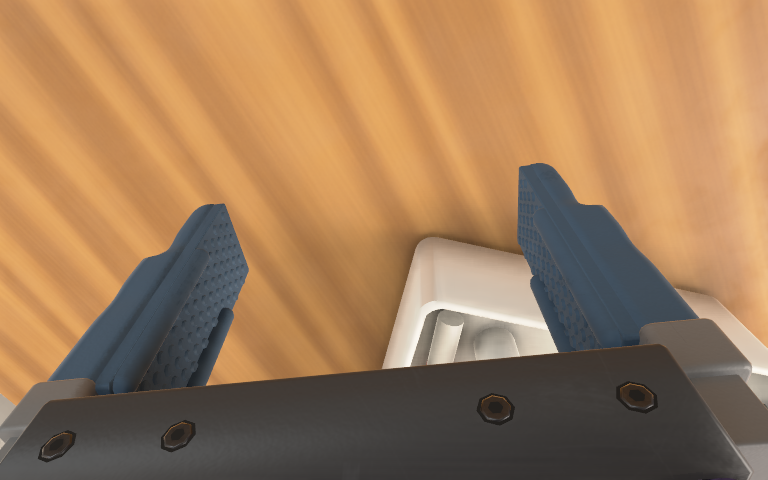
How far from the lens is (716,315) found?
34.6 centimetres

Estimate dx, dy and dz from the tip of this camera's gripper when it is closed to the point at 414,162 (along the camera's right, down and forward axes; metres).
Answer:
(0.026, -0.052, 0.188)

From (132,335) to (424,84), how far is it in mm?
265

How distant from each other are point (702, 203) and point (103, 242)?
483mm

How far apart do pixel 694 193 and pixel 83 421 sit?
39.5 cm

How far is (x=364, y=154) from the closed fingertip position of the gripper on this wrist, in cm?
19.6

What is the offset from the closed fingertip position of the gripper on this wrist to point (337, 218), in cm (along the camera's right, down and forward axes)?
(-3.4, -1.1, 21.3)

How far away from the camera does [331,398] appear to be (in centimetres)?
6.4

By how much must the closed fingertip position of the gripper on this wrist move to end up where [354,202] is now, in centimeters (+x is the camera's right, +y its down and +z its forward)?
(-2.0, -2.3, 20.5)

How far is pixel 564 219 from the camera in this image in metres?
0.113

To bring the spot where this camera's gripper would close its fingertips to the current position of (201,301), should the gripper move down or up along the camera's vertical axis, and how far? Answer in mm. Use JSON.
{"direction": "down", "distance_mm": 23}

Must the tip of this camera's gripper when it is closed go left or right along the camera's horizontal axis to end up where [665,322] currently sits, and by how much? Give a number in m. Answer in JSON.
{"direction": "right", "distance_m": 0.052}

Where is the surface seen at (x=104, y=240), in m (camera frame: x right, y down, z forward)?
(-0.238, 0.000, 0.387)

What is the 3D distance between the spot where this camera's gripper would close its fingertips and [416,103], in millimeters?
192

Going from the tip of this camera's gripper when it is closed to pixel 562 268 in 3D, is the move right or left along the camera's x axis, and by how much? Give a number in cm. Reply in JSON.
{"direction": "right", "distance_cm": 4.3}

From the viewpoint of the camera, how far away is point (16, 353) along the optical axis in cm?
45.3

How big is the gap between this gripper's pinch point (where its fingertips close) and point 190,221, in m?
0.058

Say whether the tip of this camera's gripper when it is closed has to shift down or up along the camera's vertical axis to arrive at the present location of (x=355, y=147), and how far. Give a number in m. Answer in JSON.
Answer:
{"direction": "up", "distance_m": 0.062}

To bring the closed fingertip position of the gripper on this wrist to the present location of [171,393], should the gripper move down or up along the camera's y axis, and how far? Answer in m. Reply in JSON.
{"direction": "down", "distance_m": 0.030}

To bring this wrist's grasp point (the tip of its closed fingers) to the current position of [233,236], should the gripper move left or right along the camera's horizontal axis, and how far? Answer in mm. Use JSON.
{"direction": "left", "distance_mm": 47}
